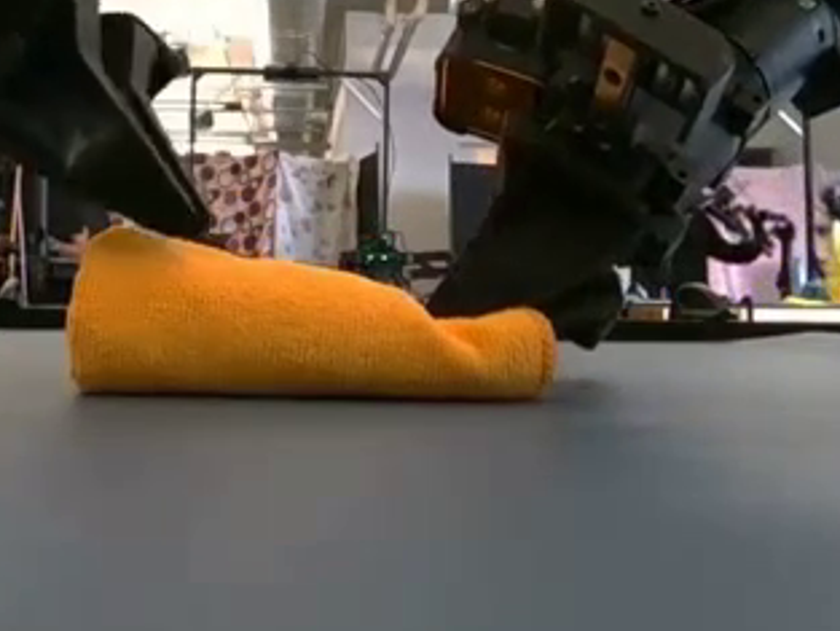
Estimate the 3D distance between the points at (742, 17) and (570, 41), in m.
0.086
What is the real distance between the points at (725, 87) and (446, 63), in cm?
12.7
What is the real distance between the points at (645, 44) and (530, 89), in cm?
9.5
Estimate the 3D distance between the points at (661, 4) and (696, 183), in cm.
9.3
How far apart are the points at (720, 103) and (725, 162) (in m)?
0.096
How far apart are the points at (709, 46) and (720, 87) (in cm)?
1.1
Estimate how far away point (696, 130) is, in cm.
24.6
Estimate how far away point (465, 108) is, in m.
0.361
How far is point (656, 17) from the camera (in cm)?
24.3
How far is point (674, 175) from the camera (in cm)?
29.7
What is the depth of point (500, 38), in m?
0.330
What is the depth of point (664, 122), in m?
0.305
